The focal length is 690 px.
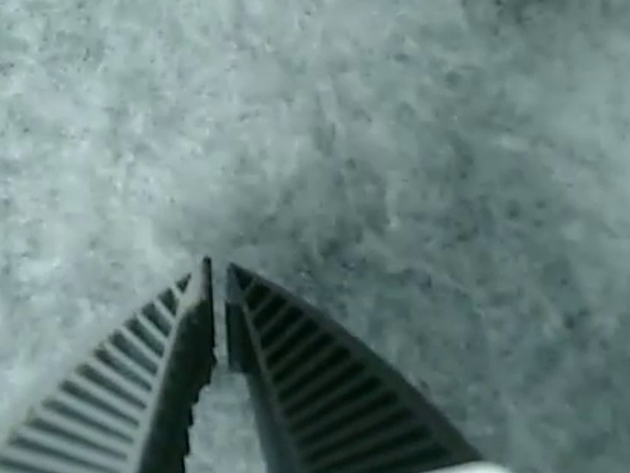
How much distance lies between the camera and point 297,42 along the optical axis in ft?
0.48

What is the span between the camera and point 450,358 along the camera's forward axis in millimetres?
141

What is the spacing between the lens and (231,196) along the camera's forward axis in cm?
14.4

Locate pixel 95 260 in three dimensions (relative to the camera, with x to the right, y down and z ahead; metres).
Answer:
(-0.045, 0.005, 0.141)

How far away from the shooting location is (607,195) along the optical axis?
144mm

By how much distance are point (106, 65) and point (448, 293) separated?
86 millimetres

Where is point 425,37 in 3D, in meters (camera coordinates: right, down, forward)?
(0.024, -0.043, 0.148)

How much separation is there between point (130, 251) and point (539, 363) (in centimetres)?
8.6

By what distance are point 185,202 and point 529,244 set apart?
0.07 m

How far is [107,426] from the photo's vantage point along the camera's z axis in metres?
0.10

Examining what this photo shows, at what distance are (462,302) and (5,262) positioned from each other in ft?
0.31

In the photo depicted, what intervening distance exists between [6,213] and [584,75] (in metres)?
0.12

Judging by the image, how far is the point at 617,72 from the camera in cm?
14.5

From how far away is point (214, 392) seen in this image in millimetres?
140

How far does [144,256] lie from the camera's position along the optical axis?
0.464 ft

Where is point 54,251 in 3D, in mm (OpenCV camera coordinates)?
(-54, 3, 141)

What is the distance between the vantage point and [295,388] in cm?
10.5

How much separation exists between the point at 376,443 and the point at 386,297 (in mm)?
50
